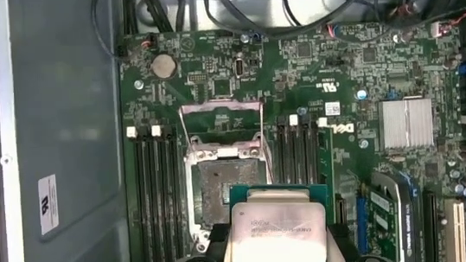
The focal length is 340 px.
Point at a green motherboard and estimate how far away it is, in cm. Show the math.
Pixel: (323, 90)
Edge pixels: (124, 159), (458, 150)
Apparent size = sqrt((458 - 124)^2 + (159 - 150)^2) = 334 px
True size ≈ 29.7 cm
Distance = focal length * true size / apparent size = 340 * 29.7 / 334 = 30.2 cm
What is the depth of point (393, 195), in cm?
24.4
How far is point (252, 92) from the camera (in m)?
0.30
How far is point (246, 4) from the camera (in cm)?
31.4
